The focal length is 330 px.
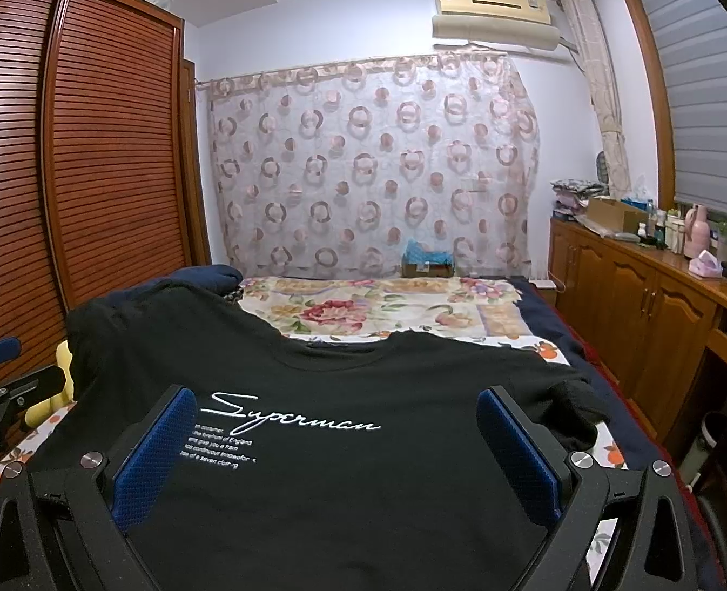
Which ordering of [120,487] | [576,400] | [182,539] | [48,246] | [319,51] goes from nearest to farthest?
[120,487] < [182,539] < [576,400] < [48,246] < [319,51]

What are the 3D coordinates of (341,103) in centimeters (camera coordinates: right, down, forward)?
(-13.1, -128.8, 201.8)

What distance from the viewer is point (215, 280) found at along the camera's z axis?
49.4 cm

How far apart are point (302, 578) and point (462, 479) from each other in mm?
143

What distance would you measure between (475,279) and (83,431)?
1610mm

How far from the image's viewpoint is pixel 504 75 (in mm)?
1794

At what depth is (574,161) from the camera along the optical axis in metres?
1.924

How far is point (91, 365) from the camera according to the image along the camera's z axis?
304 mm

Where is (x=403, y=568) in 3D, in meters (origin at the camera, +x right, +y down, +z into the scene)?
(0.030, 0.175, 0.164)

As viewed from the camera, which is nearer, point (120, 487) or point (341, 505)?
point (120, 487)

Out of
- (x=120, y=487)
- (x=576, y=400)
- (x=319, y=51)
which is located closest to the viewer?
(x=120, y=487)

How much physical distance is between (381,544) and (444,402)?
0.561ft

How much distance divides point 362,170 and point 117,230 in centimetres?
160.4

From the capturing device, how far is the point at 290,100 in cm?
203.1

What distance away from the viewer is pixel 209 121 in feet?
6.927

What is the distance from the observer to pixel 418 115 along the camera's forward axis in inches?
78.43

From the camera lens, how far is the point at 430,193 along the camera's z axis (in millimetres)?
2163

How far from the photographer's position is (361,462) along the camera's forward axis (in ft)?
0.863

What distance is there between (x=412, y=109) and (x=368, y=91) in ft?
1.045

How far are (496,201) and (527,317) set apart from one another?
1197mm

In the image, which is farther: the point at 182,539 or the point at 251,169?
the point at 251,169

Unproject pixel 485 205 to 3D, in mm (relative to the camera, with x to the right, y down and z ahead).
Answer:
(827, -601, 2115)

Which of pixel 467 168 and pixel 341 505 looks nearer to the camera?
pixel 341 505
